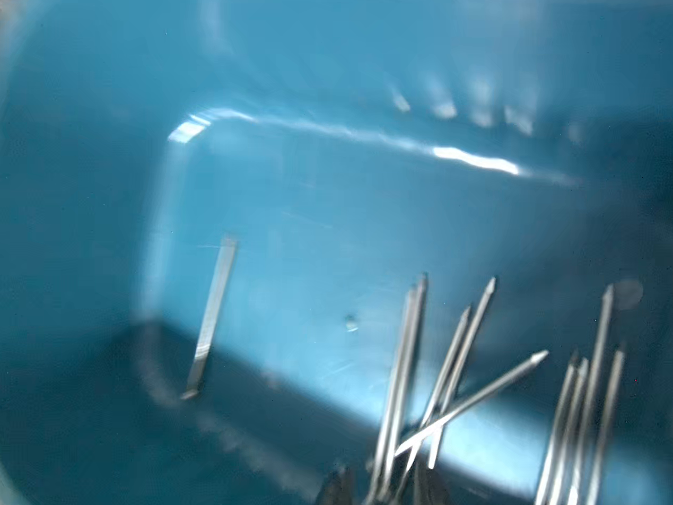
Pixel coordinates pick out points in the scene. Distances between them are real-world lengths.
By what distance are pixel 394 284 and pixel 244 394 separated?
88 millimetres

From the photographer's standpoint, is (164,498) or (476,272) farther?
(164,498)

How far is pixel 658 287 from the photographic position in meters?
0.09

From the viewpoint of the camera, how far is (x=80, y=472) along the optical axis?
14.3 centimetres

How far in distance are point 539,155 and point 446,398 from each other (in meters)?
0.08

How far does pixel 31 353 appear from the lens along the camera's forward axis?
15.9 cm

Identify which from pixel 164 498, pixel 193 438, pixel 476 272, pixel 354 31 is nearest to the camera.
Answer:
pixel 354 31

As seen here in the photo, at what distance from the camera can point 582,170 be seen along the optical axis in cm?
10.5

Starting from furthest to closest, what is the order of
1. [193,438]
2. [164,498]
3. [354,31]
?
[193,438] > [164,498] > [354,31]

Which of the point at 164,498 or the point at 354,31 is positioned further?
the point at 164,498

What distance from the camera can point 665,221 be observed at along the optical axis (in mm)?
94

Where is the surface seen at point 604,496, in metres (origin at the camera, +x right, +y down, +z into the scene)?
(0.083, 0.070, 0.096)

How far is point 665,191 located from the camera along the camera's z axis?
0.09 metres

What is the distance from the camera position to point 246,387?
16.6 cm

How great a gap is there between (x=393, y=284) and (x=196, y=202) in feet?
0.34

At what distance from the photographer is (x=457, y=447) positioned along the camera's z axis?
0.12 metres

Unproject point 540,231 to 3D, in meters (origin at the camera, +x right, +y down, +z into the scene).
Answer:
(0.067, -0.006, 0.110)

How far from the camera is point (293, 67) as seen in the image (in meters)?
0.12

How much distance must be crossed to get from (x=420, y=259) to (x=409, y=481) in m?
0.08

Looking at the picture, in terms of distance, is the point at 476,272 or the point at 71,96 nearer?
the point at 476,272

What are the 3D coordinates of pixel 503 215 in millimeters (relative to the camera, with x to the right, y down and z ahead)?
(57, -12, 115)

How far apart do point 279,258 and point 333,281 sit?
2.8cm
